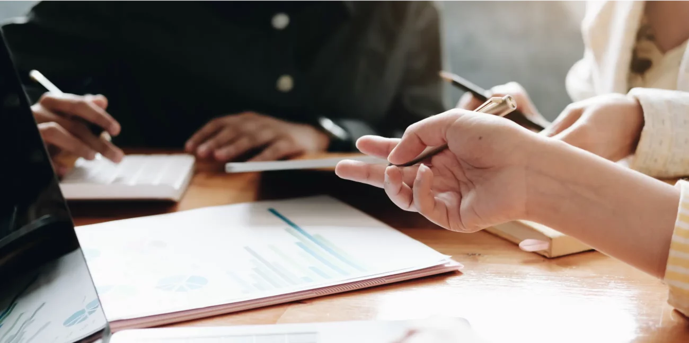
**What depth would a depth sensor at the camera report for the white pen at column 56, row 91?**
approximately 797 millimeters

